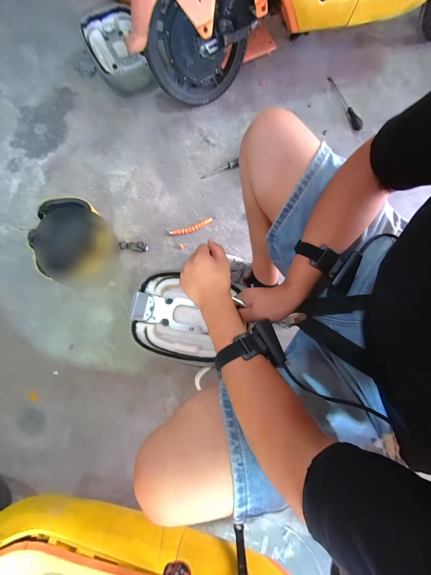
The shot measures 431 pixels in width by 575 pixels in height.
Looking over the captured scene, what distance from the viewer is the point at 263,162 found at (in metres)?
0.370

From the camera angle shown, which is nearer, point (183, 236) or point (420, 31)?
point (183, 236)

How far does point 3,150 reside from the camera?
36.51 inches

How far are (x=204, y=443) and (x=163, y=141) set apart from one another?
105.6 cm

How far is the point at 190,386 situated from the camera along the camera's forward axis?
0.721 meters

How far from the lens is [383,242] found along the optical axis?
14.50 inches

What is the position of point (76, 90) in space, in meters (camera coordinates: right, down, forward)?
(-0.630, -0.891, 0.979)

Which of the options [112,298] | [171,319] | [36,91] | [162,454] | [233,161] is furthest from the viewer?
[36,91]

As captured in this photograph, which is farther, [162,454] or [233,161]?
[233,161]

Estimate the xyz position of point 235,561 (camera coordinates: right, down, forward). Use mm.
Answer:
(39, 537, 425)

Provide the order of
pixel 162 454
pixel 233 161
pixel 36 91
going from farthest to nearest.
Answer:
pixel 36 91 → pixel 233 161 → pixel 162 454

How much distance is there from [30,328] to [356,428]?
0.966 meters

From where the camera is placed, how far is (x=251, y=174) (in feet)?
1.280

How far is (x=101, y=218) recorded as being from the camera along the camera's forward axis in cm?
80.2

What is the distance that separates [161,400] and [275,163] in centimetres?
71.1

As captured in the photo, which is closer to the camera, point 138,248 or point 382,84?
point 138,248

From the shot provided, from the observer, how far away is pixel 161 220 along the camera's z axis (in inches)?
33.11

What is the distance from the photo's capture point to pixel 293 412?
10.03 inches

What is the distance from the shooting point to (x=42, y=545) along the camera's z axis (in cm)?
40.9

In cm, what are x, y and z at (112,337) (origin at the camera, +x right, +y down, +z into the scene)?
(-35.2, 17.0, 74.3)

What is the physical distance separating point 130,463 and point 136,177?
1035 mm

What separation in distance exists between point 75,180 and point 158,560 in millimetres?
1157

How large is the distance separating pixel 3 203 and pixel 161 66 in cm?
81.4
